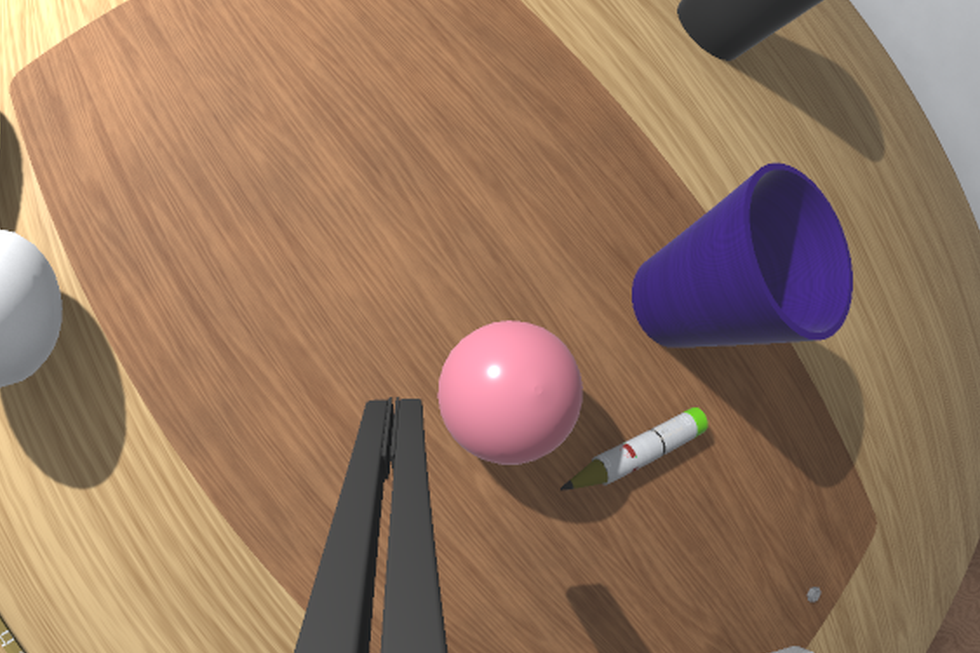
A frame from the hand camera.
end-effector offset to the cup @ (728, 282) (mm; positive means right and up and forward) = 121, 17, 49
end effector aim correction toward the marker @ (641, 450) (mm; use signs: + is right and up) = 108, -71
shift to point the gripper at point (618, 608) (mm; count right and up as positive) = 102, -153
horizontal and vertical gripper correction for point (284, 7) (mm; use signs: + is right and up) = -74, 150
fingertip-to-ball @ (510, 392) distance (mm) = 58
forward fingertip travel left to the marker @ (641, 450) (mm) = 73
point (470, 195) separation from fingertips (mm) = 145
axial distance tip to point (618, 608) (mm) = 43
